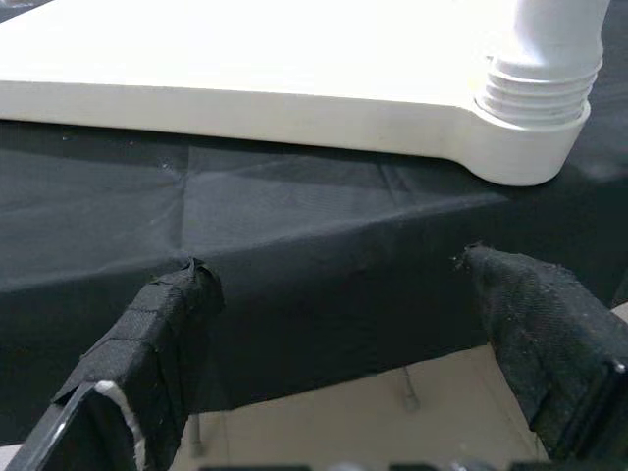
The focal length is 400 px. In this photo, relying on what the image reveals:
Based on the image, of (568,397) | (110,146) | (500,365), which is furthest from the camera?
(110,146)

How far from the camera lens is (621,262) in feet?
0.805

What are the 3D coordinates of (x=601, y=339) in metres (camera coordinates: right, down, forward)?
(0.046, 0.016, 0.063)

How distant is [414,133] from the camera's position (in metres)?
0.236

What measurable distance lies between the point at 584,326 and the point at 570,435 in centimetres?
1.9

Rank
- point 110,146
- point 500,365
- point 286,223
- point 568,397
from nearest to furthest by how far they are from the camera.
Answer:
1. point 568,397
2. point 500,365
3. point 286,223
4. point 110,146

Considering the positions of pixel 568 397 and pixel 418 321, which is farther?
pixel 418 321

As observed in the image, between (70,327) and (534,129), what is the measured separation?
0.886 feet

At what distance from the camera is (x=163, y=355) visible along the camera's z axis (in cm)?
7.3

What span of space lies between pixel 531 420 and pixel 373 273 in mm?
148

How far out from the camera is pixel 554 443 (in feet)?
0.231

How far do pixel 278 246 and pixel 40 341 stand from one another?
151 mm

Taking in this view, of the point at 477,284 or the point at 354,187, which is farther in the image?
the point at 354,187

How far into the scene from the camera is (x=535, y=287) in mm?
78

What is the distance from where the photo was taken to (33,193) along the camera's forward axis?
251mm

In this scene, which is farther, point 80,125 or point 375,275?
point 80,125

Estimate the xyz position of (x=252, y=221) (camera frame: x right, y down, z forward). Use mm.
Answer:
(-34, -9, 217)

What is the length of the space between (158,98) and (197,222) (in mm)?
116

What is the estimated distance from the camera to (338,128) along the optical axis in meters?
0.253

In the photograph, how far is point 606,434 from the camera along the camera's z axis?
0.064 m

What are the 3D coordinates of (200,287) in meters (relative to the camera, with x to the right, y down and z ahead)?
(-0.026, 0.011, 0.090)

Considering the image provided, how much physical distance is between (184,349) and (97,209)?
18.9 centimetres

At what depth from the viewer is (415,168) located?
0.771 feet
